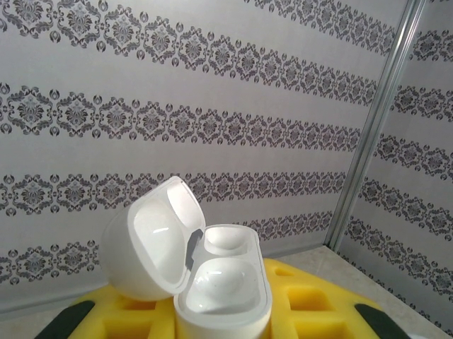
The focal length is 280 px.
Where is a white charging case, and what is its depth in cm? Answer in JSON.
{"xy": [223, 283], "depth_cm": 6.8}
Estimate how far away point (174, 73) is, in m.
0.49
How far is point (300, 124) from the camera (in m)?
0.68
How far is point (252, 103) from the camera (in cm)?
58.9
